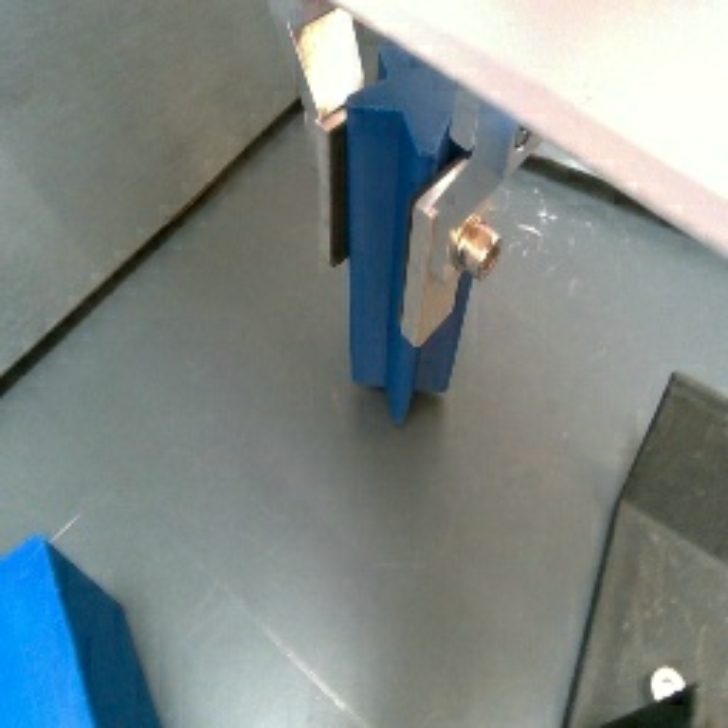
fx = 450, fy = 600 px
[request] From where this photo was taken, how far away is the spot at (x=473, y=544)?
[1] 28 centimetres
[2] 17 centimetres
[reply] [2]
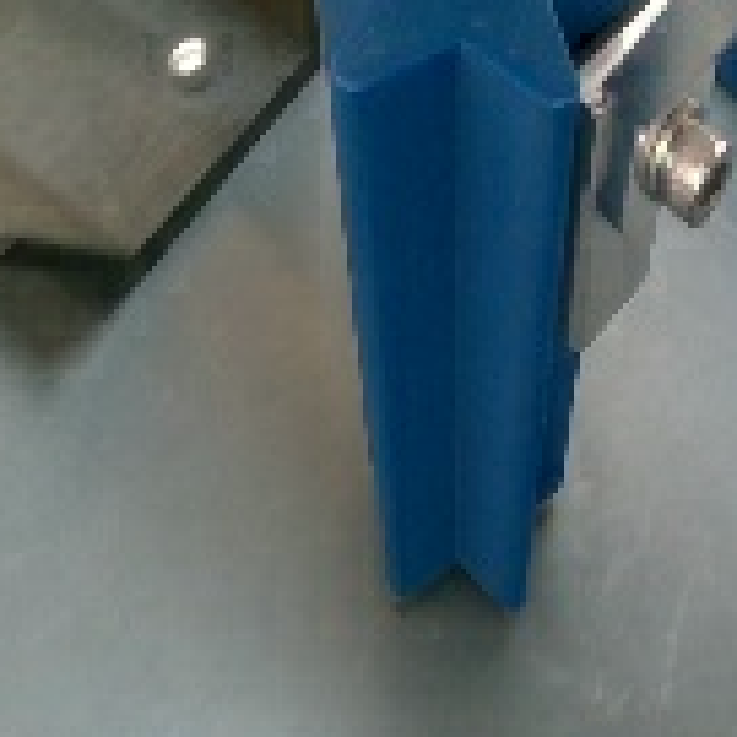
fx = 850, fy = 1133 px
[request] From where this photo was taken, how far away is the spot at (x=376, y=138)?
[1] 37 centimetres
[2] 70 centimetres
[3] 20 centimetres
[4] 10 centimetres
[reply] [4]
